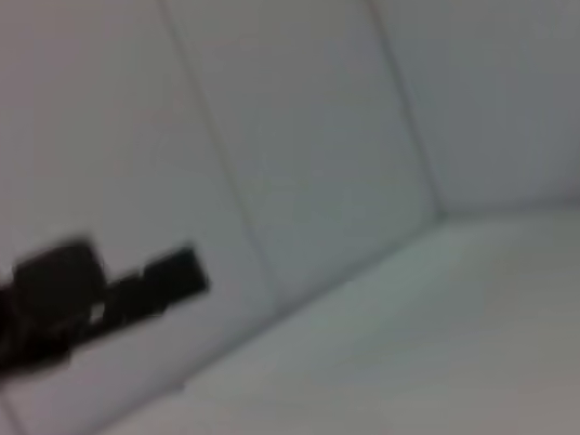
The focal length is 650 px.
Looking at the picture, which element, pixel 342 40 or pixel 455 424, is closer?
pixel 455 424

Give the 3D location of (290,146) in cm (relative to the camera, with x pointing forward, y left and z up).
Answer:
(105.6, -0.1, 11.4)

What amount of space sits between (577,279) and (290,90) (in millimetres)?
527

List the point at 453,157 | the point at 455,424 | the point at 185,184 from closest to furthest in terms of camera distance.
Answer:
1. the point at 455,424
2. the point at 185,184
3. the point at 453,157

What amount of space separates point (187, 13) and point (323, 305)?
0.49m

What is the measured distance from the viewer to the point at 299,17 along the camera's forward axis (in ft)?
3.59

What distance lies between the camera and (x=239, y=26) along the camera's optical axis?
102.4 centimetres

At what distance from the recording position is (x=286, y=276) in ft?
3.36

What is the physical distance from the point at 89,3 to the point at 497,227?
71.4cm

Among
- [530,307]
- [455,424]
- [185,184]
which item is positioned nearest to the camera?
[455,424]

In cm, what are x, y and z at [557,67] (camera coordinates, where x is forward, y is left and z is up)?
(94.8, -38.8, 21.7)

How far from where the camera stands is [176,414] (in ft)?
2.76

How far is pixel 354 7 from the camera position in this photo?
1.17 metres

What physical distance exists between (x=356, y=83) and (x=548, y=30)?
334 millimetres

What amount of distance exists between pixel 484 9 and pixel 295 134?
0.35 metres

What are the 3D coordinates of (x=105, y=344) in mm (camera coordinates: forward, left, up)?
(850, 235, -163)

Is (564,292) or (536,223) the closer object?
(564,292)

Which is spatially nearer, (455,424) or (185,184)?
(455,424)

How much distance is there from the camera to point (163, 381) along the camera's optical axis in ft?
2.92

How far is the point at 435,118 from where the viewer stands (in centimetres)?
113.3

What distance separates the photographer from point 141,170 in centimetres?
90.3

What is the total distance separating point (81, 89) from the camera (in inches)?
34.19

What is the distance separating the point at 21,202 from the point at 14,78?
153 mm
